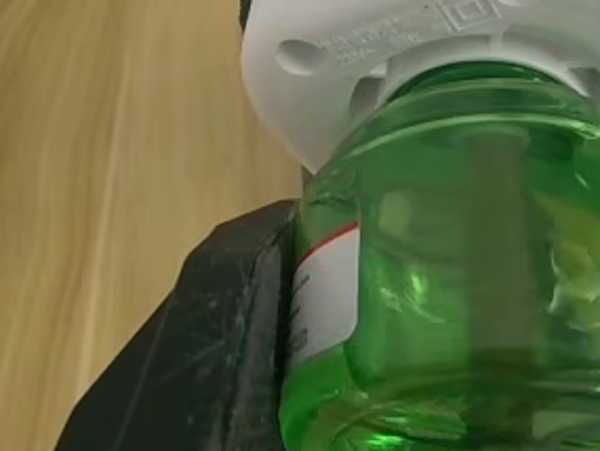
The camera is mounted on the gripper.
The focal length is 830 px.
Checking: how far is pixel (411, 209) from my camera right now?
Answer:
Estimated at 71 mm.
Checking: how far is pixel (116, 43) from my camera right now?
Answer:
Estimated at 517 mm.
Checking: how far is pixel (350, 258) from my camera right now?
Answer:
Estimated at 73 mm.
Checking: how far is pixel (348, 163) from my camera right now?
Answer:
Estimated at 78 mm.
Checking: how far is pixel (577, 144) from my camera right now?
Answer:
Estimated at 70 mm.
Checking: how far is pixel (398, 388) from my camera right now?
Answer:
Estimated at 67 mm.
